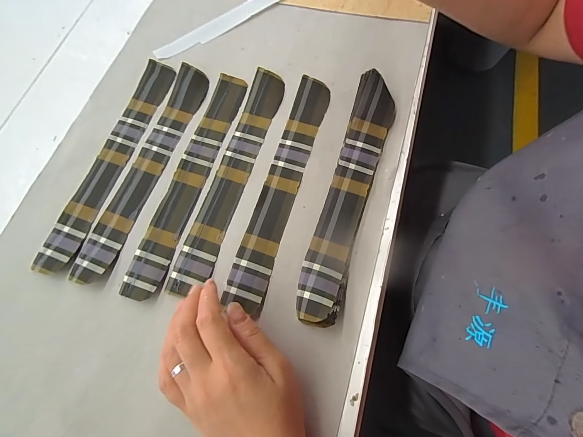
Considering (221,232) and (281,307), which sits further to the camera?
(221,232)

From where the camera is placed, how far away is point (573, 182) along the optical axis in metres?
0.173

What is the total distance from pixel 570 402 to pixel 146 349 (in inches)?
11.18

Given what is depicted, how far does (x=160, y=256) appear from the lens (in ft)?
0.943

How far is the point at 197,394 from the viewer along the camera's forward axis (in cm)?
20.0

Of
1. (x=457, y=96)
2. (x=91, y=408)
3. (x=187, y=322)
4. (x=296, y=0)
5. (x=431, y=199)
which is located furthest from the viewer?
(x=457, y=96)

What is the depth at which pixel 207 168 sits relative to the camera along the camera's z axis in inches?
12.59

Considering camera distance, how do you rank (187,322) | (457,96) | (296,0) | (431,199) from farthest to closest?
(457,96), (431,199), (296,0), (187,322)

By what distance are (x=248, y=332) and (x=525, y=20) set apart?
1.160 ft

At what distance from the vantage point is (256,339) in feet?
0.713

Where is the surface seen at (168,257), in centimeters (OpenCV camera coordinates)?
(-11.7, 3.7, 28.7)

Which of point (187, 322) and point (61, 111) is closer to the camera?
point (187, 322)

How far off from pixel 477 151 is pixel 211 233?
588mm

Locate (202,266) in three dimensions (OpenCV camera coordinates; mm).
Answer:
(-83, 44, 281)

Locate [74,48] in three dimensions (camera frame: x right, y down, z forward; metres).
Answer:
(-0.274, -0.216, 0.381)

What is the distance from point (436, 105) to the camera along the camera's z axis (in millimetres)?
606

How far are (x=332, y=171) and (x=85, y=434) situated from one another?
30.6cm

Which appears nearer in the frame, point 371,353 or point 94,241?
point 371,353

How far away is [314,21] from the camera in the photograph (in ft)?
1.245

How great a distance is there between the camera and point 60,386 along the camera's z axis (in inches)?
9.85

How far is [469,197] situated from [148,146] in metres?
0.321

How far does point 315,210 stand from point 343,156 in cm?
6.4

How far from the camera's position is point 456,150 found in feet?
2.071
